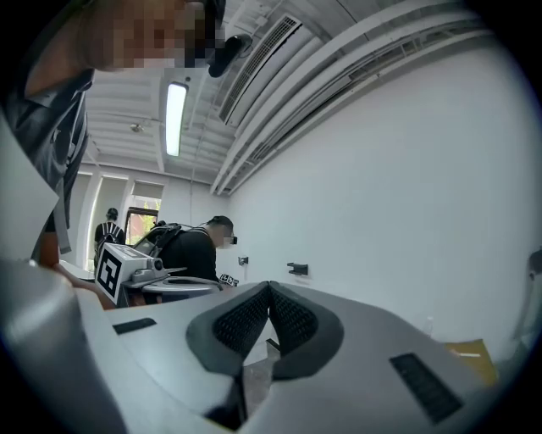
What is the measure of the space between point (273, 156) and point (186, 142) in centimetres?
144.3

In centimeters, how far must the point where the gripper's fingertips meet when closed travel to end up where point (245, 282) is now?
204.6

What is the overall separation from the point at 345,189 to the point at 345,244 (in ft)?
1.323

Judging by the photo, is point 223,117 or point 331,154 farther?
point 223,117

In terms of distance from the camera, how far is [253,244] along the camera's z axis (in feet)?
5.941

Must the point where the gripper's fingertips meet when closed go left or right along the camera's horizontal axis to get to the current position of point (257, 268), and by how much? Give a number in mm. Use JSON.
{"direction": "left", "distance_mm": 160}

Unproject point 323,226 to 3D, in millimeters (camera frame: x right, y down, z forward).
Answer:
(427, 72, 975)

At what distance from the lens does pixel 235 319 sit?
0.066 metres

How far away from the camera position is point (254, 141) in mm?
1441

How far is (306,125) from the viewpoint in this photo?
1.143 metres

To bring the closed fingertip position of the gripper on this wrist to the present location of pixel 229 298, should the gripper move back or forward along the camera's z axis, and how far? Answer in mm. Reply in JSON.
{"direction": "back", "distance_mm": 28}

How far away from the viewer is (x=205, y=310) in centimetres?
6.2

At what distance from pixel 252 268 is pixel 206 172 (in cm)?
219.9

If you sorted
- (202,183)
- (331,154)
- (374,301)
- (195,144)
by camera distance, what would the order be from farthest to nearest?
(202,183), (195,144), (331,154), (374,301)

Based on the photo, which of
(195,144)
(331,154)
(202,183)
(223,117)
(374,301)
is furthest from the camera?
(202,183)

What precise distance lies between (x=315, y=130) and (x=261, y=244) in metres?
1.499

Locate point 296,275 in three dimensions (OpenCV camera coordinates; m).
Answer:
(0.244, 0.537, 1.111)

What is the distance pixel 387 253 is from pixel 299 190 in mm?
915

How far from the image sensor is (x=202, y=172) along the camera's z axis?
250.6 cm

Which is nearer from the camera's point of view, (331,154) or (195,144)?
(331,154)

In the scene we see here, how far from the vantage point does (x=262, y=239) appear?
5.360ft

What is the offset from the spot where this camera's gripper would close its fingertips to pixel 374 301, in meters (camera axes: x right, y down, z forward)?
(0.647, 0.460, 0.464)

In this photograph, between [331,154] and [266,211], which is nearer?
[331,154]

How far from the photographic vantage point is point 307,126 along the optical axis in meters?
1.157

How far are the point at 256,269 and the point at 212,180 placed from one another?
6.918 feet

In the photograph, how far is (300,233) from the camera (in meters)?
1.163

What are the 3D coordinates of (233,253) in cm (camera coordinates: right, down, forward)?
(-71.9, 68.4, 238.3)
